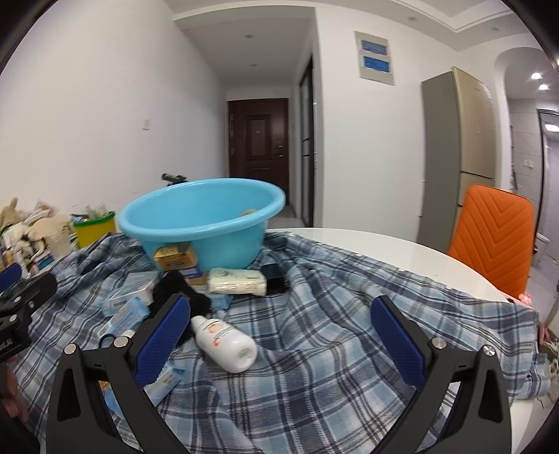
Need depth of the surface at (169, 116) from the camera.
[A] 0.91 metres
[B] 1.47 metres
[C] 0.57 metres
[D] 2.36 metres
B
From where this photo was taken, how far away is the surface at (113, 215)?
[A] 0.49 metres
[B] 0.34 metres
A
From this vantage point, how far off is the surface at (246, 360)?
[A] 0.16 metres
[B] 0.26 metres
A
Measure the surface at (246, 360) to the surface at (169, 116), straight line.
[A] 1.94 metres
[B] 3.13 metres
A
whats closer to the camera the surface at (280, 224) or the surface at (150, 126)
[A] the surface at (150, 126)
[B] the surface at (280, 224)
A
